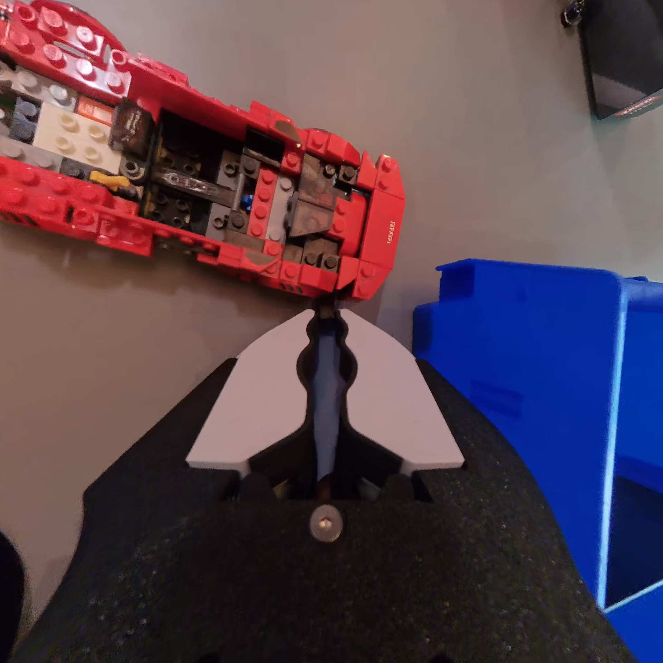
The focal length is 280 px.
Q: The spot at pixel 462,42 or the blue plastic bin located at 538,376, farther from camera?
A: The more distant is the spot at pixel 462,42.
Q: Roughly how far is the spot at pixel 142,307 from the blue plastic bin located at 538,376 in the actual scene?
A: Estimated: 15.5cm.
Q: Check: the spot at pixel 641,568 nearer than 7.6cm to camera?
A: nope
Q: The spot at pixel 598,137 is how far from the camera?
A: I'd estimate 22.5cm.
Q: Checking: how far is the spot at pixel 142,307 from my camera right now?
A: 12.0cm from the camera.
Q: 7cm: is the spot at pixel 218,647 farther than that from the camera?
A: nope
